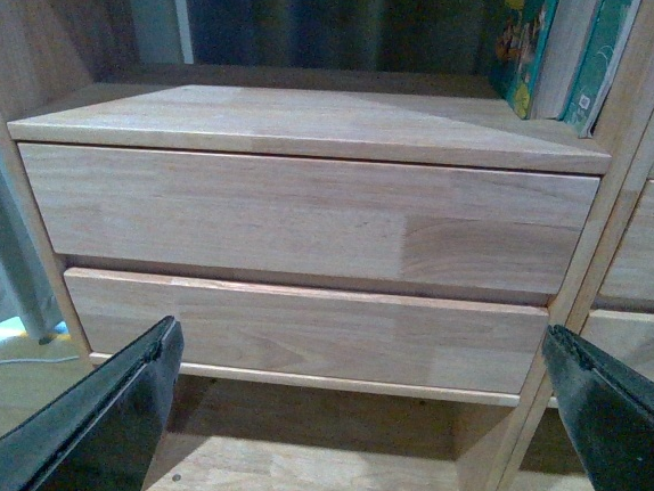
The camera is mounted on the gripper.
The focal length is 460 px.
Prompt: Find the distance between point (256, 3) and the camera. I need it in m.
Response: 0.715m from the camera.

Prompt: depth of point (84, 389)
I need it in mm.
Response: Depth: 74mm.

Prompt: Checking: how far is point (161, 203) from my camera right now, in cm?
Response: That's 45.4cm.

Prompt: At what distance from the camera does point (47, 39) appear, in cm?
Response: 48.4cm, roughly.

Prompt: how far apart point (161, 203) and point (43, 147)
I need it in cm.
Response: Looks like 12.4cm.

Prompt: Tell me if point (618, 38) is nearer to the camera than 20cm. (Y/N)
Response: N.

